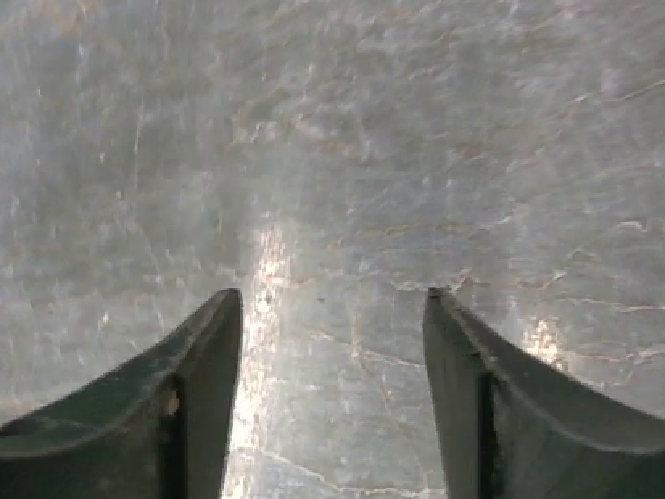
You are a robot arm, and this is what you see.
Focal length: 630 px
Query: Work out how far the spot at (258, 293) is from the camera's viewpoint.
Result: 0.35 m.
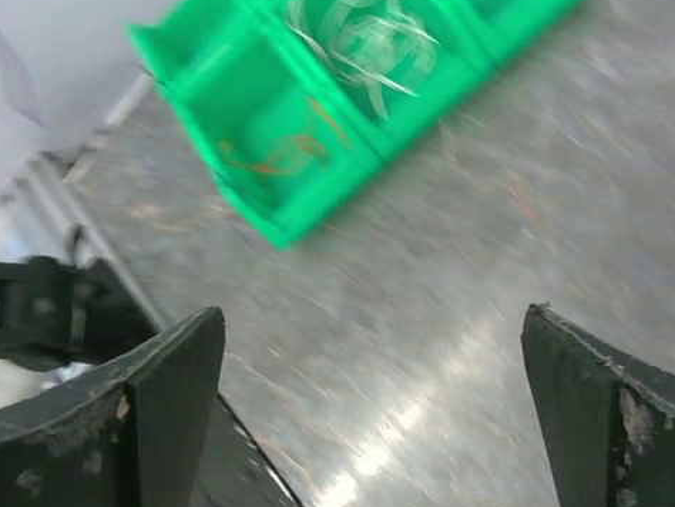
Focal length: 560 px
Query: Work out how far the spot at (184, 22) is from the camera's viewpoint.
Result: 0.65 m.
